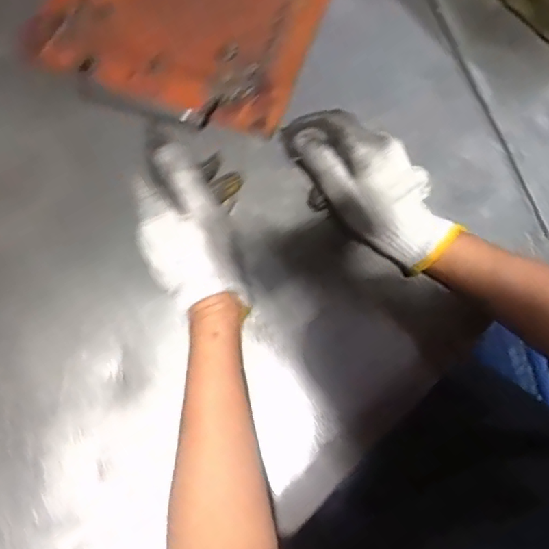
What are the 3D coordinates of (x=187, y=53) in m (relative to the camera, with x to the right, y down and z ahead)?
(-0.080, -0.202, 0.493)

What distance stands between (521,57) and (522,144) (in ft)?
0.271

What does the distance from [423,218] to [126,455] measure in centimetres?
30.3

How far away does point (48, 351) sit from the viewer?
44.3 cm

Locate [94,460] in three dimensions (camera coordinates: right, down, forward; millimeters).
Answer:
(-146, 149, 430)

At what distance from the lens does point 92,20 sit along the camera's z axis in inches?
19.13

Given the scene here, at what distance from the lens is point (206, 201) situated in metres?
0.406

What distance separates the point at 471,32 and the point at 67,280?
426 mm

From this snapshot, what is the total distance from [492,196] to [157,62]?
32.2cm

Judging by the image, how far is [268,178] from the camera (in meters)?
0.475

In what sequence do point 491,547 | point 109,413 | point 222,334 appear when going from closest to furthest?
1. point 491,547
2. point 222,334
3. point 109,413

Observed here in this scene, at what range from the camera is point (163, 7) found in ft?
1.602

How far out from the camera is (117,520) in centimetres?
42.2

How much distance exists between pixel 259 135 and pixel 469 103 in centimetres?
18.9

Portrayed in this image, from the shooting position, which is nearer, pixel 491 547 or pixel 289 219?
pixel 491 547

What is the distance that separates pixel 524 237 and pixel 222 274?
0.862 ft

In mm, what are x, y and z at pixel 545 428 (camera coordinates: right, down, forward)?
(218, 125, 452)

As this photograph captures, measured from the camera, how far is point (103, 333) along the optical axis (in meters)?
0.448

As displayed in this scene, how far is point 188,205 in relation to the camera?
1.315 feet

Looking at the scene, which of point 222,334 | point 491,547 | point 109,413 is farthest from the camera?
point 109,413

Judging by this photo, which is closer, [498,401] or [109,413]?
[109,413]

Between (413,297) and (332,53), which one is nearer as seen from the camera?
(413,297)

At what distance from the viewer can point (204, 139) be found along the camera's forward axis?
483mm
